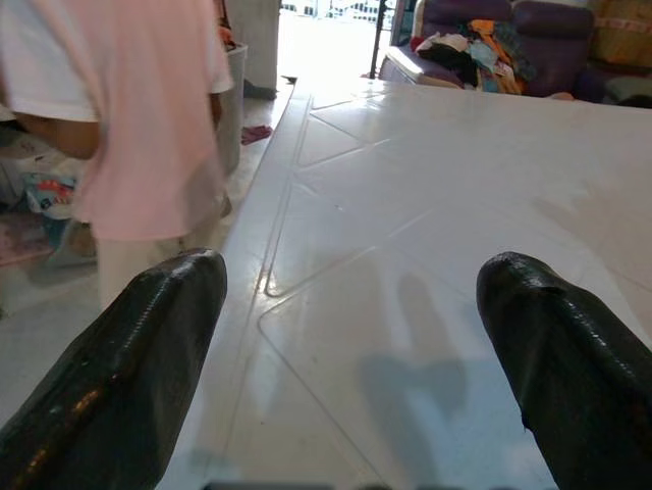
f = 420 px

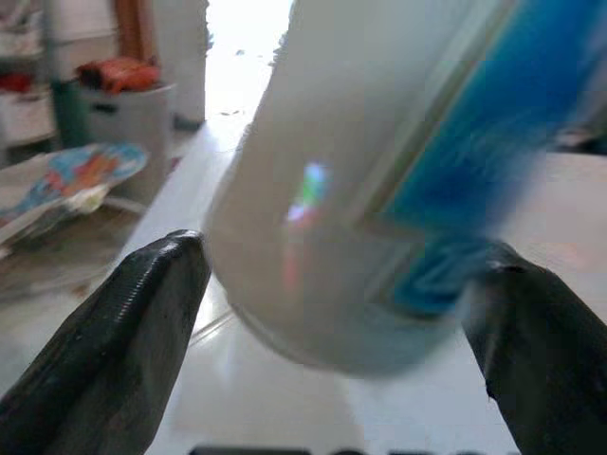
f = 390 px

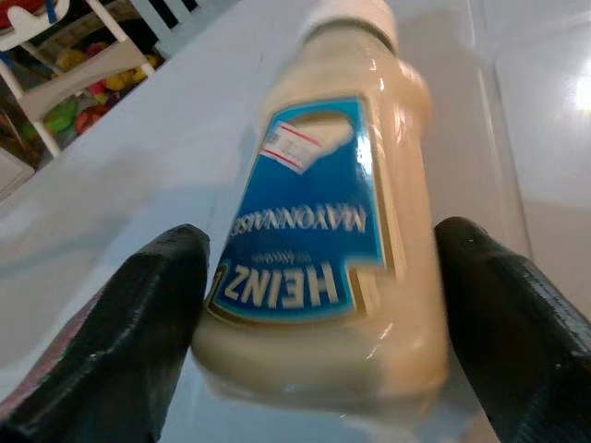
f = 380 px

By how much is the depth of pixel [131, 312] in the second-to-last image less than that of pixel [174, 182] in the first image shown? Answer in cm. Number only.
65

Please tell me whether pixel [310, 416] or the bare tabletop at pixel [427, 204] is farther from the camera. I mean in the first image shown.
bare tabletop at pixel [427, 204]

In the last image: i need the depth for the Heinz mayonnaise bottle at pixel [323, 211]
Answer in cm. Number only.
8

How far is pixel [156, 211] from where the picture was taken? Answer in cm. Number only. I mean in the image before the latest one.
34

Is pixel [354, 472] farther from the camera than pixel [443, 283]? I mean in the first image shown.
nope

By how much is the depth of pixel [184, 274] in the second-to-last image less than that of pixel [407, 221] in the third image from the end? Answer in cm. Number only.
23

